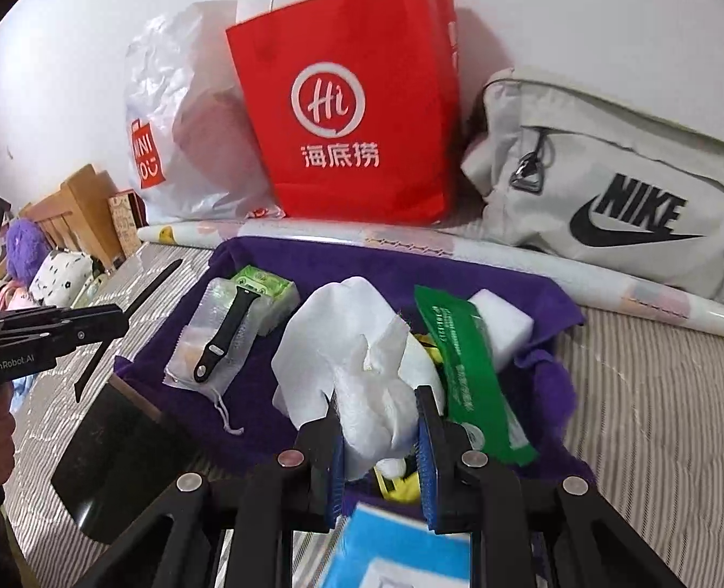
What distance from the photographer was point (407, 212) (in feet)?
1.195

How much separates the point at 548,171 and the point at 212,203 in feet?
1.302

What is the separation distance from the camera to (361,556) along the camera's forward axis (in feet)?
0.380

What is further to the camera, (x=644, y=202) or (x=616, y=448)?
(x=644, y=202)

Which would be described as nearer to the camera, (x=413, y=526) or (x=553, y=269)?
(x=413, y=526)

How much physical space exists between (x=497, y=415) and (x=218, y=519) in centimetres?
15.1

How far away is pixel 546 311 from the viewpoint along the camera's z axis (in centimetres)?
22.4

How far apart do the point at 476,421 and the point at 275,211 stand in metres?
0.383

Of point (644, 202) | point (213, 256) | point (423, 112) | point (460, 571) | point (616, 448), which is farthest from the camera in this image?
point (213, 256)

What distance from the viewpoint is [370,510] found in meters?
0.133

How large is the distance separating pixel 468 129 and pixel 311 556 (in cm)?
42.7

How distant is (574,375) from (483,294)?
101 mm

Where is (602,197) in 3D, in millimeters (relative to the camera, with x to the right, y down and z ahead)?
(206, -87, 225)

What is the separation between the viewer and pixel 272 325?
0.956 feet

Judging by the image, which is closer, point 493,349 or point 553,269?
point 493,349

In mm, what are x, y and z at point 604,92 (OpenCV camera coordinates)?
(212, -186, 198)

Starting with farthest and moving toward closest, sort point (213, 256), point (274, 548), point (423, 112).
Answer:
point (213, 256) > point (423, 112) > point (274, 548)

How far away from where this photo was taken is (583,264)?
0.823 ft

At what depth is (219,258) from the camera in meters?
0.338

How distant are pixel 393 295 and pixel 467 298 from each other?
0.066m

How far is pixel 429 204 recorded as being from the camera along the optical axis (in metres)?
0.351

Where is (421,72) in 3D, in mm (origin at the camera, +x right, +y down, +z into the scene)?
(50, -203, 251)

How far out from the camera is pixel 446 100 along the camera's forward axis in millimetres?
283
